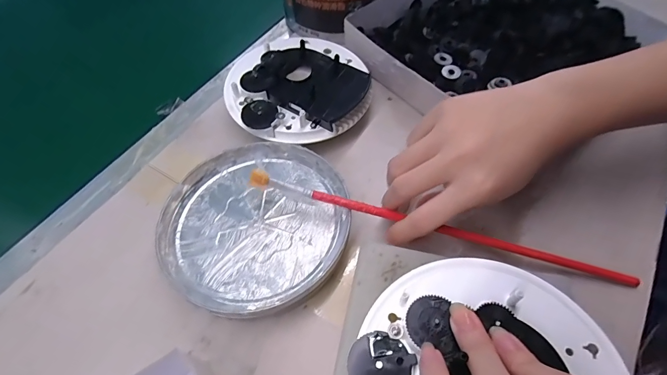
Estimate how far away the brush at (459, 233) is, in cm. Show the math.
Opposite edges: (250, 176), (637, 286)
Real size parallel to the image plane ≈ 26.3 cm
Size in pixels = √((637 - 250)² + (286 - 176)²) = 402 px
Focal length ≈ 360 px
Depth = focal length × real size / size in pixels = 360 × 26.3 / 402 = 23.6 cm
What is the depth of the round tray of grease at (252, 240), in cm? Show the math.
Opposite edges: (156, 227), (350, 227)
Real size parallel to the image plane ≈ 13.8 cm
Size in pixels = 350 - 156 = 194 px
Depth = focal length × real size / size in pixels = 360 × 13.8 / 194 = 25.6 cm
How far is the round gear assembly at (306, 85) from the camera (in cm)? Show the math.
Opposite edges: (223, 88), (370, 88)
Real size parallel to the image plane ≈ 12.7 cm
Size in pixels = 370 - 223 = 147 px
Depth = focal length × real size / size in pixels = 360 × 12.7 / 147 = 31.1 cm
